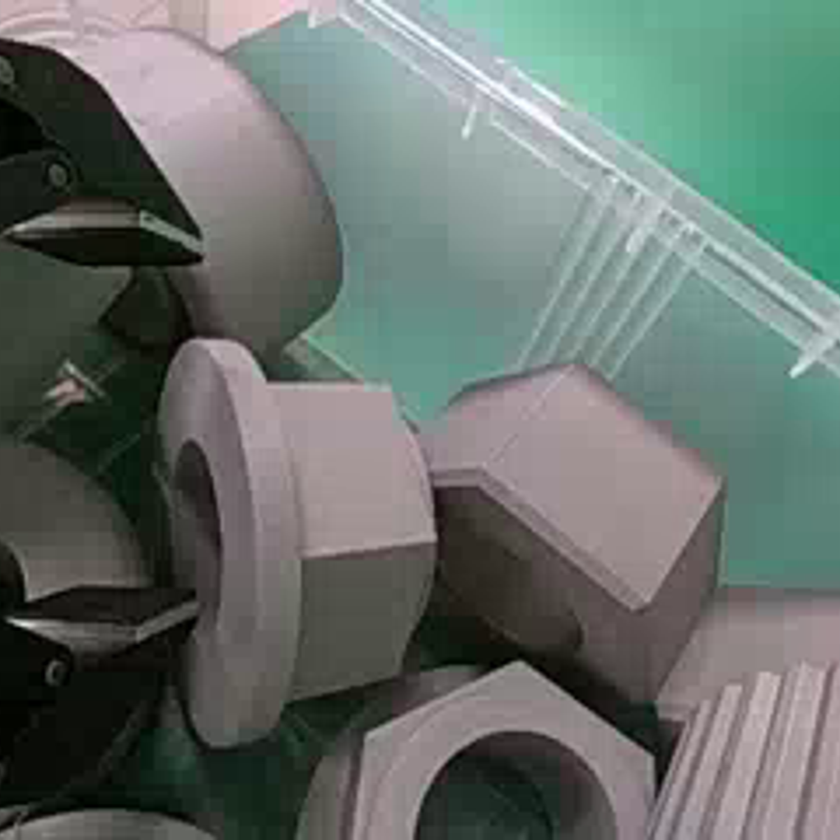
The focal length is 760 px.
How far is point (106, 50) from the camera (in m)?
0.199
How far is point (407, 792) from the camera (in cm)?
17.9
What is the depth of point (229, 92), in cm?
20.1
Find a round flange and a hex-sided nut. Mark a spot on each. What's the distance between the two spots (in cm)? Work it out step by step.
Round flange: at (225, 456), depth ~ 16.9 cm
Hex-sided nut: at (575, 498), depth ~ 18.2 cm
Gap in the image plane ~ 8.0 cm
Depth gap = 18.2 - 16.9 = 1.3 cm
Total distance = sqrt(gap in the image plane**2 + depth gap**2) = sqrt(8.0**2 + 1.3**2) = 8.1 cm
